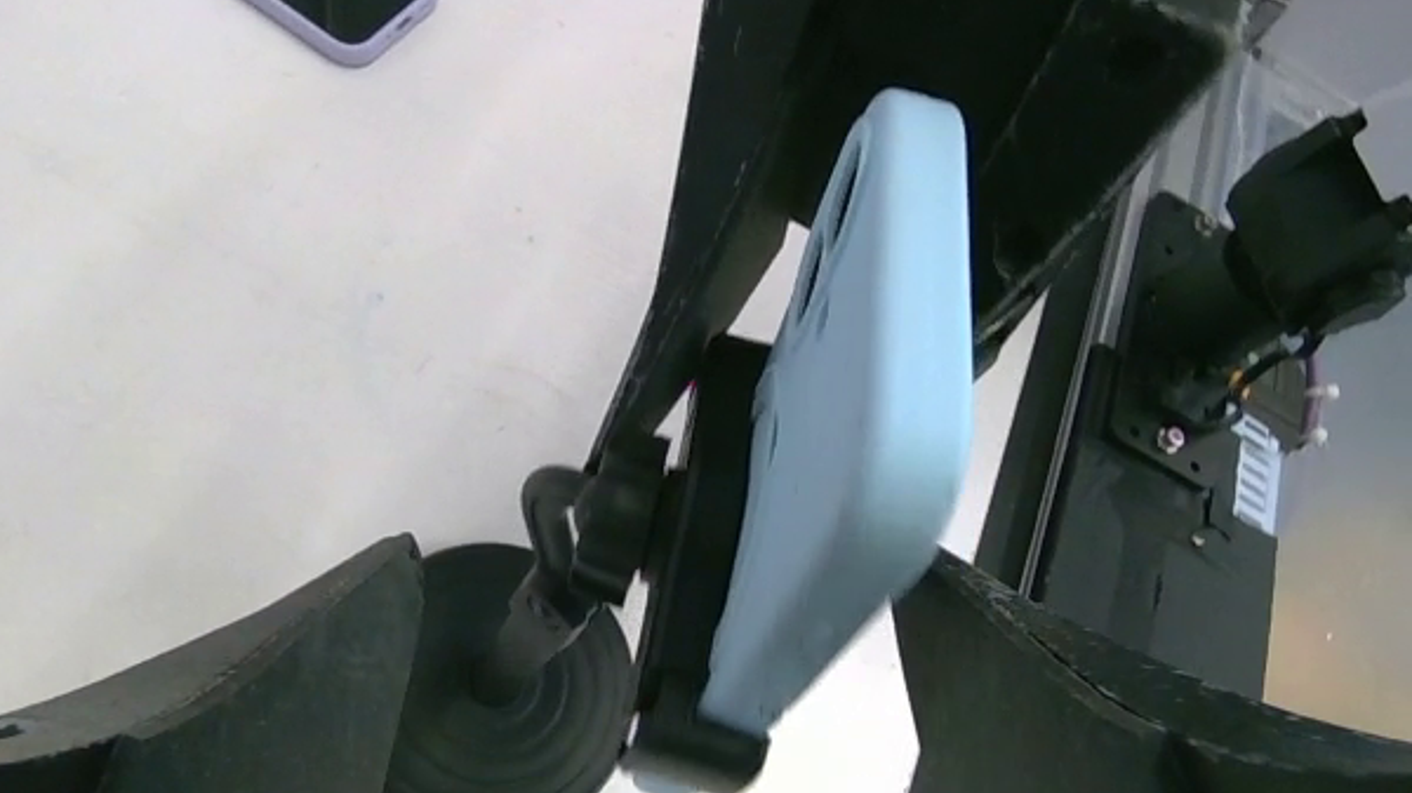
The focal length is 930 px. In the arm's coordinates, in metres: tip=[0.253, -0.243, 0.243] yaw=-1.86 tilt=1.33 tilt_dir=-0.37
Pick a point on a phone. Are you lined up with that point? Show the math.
Phone: pixel (860, 415)
Where the gripper would land if lowered straight down: (601, 612)
Offset right in the picture ≈ 0.009 m
Offset up in the picture ≈ 0.002 m
Picture right, in the arm's axes = (cos(yaw), sin(yaw)) = (cos(-1.86), sin(-1.86)) = (-0.285, -0.958)
Picture up, in the arm's axes = (-sin(yaw), cos(yaw)) = (0.958, -0.285)
Move = offset right × picture right + offset up × picture up = 0.009 × (-0.285, -0.958) + 0.002 × (0.958, -0.285) = (-0.001, -0.009) m
New position = tip + move = (0.253, -0.243) + (-0.001, -0.009) = (0.252, -0.252) m
Length of the move = √((-0.001)² + (-0.009)²) = 0.009 m
Lined up (within 0.02 m)? 0.009 < 0.02, so yes
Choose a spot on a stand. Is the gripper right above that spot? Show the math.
Stand: pixel (507, 721)
Where the gripper would land if lowered straight down: (601, 612)
Offset right in the picture ≈ 0.010 m (measured parallel to the ground, though from here the point appears left of the landing spot)
Offset up in the picture ≈ 0.007 m (measured parallel to the ground, though from here the point appears below the landing spot)
Picture right, in the arm's axes = (cos(yaw), sin(yaw)) = (cos(-1.86), sin(-1.86)) = (-0.285, -0.958)
Picture up, in the arm's axes = (-sin(yaw), cos(yaw)) = (0.958, -0.285)
Move = offset right × picture right + offset up × picture up = 0.010 × (-0.285, -0.958) + 0.007 × (0.958, -0.285) = (0.004, -0.012) m
New position = tip + move = (0.253, -0.243) + (0.004, -0.012) = (0.257, -0.255) m
Length of the move = √(0.004² + (-0.012)²) = 0.013 m
Lined up (within 0.02 m)? 0.013 < 0.02, so yes
